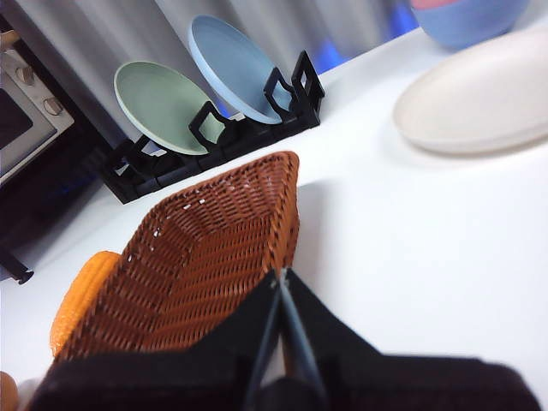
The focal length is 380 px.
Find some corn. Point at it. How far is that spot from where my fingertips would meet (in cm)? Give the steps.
Where the fingertips would meet: at (280, 278), depth ~ 13.4 cm
Corn: at (79, 295), depth ~ 41.2 cm
Ahead = object depth - fingertip depth = 41.2 - 13.4 = 27.8 cm
Right of the fingertips ~ -21.4 cm
Down from the fingertips ~ 7.1 cm
Straight-line distance = sqrt(ahead**2 + right**2 + down**2) = sqrt(27.8**2 + (-21.4)**2 + 7.1**2) = 35.8 cm
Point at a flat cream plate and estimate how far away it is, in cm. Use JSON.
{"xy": [476, 108], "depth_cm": 40.2}
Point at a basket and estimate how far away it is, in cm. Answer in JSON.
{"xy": [213, 266], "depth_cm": 40.0}
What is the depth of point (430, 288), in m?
0.271
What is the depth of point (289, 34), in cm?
72.8
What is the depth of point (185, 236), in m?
0.457
